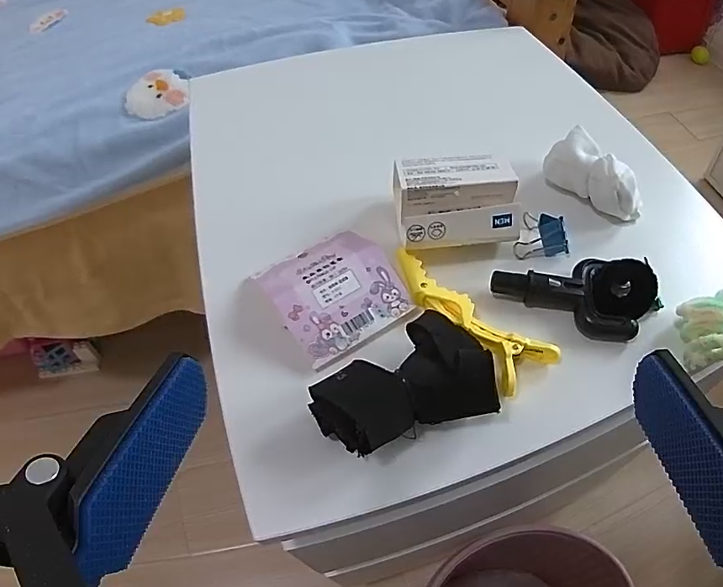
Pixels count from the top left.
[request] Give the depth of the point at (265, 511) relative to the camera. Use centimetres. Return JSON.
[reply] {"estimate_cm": 21.6}
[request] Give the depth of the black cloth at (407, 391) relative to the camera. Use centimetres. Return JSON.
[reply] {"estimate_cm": 21.7}
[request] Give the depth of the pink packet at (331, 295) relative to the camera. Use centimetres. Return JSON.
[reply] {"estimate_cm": 26.2}
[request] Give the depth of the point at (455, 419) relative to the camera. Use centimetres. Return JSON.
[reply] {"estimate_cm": 22.1}
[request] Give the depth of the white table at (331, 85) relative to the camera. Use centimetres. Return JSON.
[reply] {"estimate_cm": 40.7}
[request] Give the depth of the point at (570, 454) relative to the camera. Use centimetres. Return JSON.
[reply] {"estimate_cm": 27.9}
